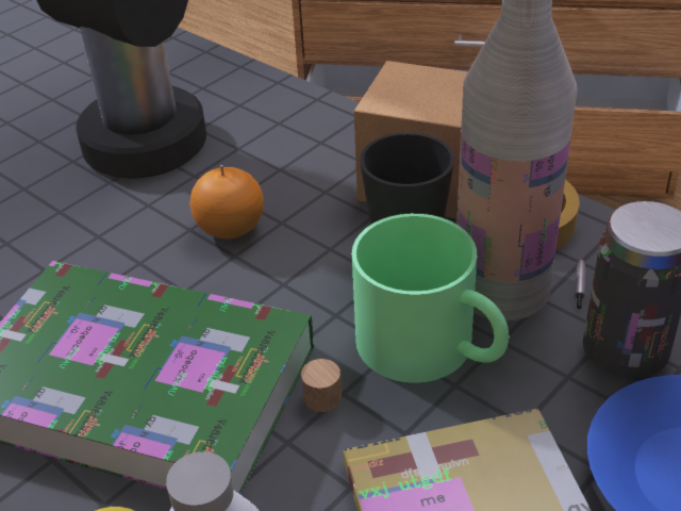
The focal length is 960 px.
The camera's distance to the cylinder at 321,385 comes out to 66.7 centimeters.
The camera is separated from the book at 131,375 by 67.0 centimeters.
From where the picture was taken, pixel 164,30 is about 84.8 centimeters away.
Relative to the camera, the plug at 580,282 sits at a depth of 76.3 centimeters.
